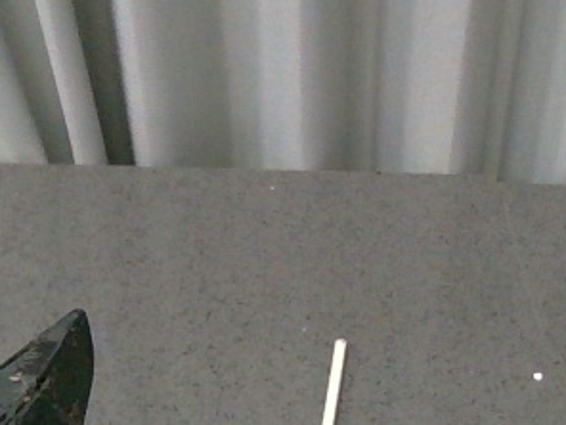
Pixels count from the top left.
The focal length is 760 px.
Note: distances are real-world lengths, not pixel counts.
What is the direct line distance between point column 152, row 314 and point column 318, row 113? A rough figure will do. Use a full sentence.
Measured in 3D, the distance from point column 152, row 314 to point column 318, row 113 is 25 cm.
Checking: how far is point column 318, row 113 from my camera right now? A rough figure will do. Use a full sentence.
The estimated depth of point column 318, row 113 from the camera is 68 cm.
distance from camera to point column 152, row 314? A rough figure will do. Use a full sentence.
From the viewpoint of this photo, point column 152, row 314 is 54 cm away.
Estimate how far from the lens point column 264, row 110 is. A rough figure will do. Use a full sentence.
The estimated depth of point column 264, row 110 from the camera is 69 cm.
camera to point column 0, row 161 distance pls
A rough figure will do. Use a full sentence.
The range from the camera to point column 0, row 161 is 72 cm.
